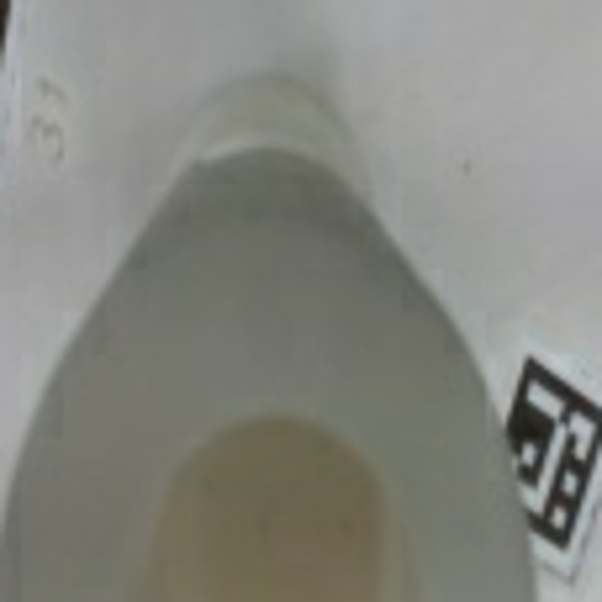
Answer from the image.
(1) How far is point [87, 23] from me, looking through this camera? A rough figure will do.
Solution: 16cm
(2) Quick one: depth of point [203, 124]? A rough figure will do.
Solution: 16cm
(3) What's the range from the camera to point [403, 155]? A rough figure will do.
Solution: 16cm
(4) Point [29, 39] — depth? A rough figure will do.
Solution: 16cm
(5) What's the distance from my viewpoint to point [425, 266]? A rough figure will do.
Solution: 16cm
(6) Along the viewing direction, how far away is point [551, 55]? A rough figure will do.
Solution: 16cm
(7) What distance is point [102, 60] from the camera at? A rough figure will do.
Solution: 16cm
